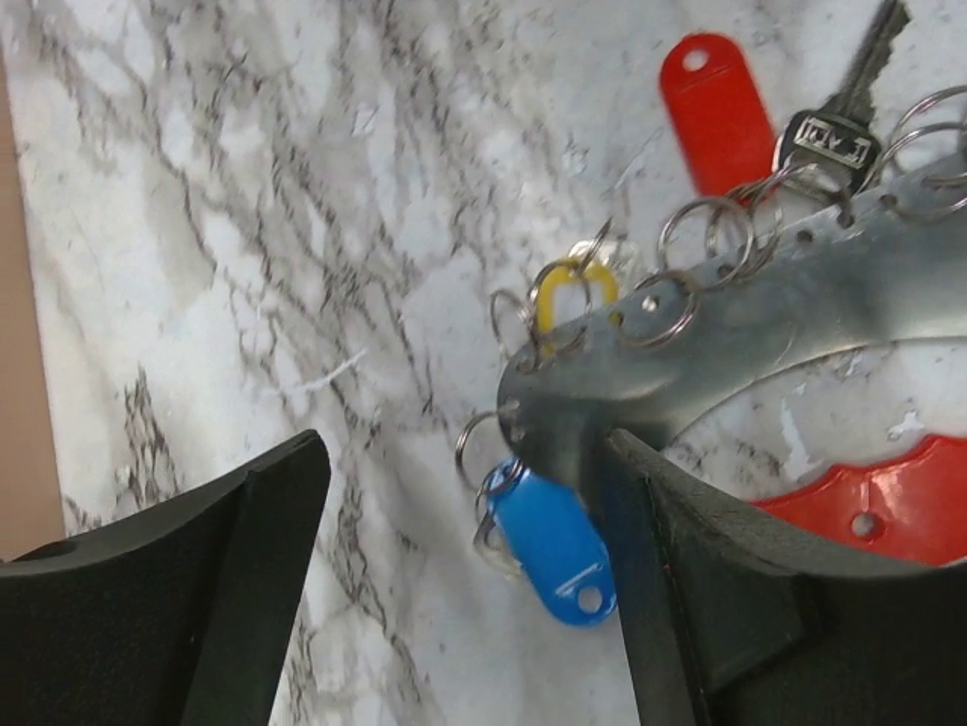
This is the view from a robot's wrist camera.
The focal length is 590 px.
the red tag at 719,120 aperture needed (cm): 2.2
longest extent of the blue tag at 541,521 (cm): 4.8
true width of the blue tag at 541,521 (cm): 2.1
the red tag at 719,120 estimated length (cm): 4.3
